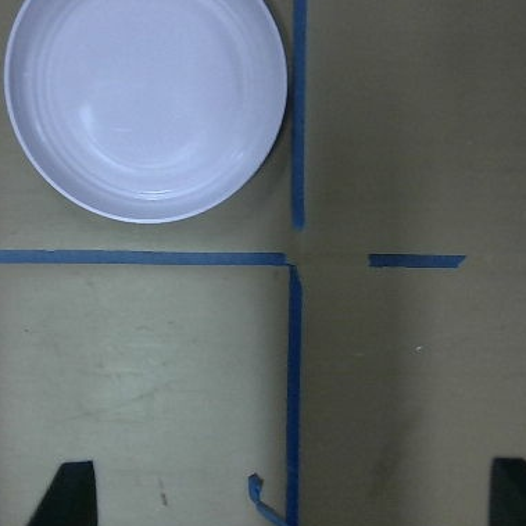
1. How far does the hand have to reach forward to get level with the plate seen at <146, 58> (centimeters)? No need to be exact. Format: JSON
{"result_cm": 33}
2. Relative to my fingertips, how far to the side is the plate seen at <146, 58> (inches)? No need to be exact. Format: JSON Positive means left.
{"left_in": 3}
